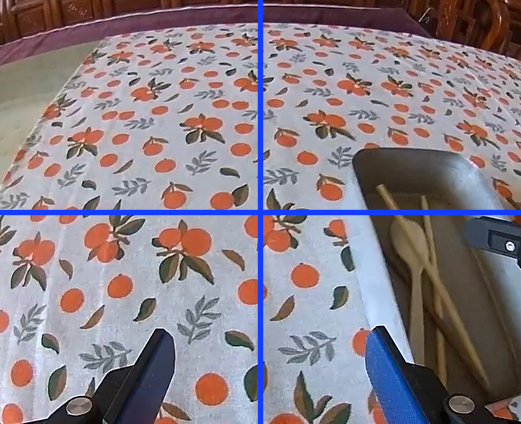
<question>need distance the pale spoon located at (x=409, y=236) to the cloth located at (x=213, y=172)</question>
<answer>roughly 186 millimetres</answer>
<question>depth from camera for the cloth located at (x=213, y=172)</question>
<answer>roughly 338 millimetres</answer>
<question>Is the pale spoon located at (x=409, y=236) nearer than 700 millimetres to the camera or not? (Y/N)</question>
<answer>Y</answer>
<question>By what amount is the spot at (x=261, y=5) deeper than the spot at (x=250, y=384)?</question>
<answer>roughly 886 millimetres</answer>
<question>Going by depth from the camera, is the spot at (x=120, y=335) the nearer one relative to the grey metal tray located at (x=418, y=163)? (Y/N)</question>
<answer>Y</answer>
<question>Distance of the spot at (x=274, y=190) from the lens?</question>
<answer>roughly 322 millimetres</answer>
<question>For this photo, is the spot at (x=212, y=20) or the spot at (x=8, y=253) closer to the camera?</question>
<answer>the spot at (x=8, y=253)</answer>
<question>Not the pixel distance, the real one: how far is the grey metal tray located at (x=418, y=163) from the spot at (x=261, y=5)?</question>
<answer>roughly 1054 millimetres</answer>
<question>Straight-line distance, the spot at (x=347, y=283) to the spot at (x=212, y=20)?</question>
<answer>roughly 990 millimetres</answer>
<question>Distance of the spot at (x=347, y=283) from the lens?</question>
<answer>roughly 258 millimetres</answer>
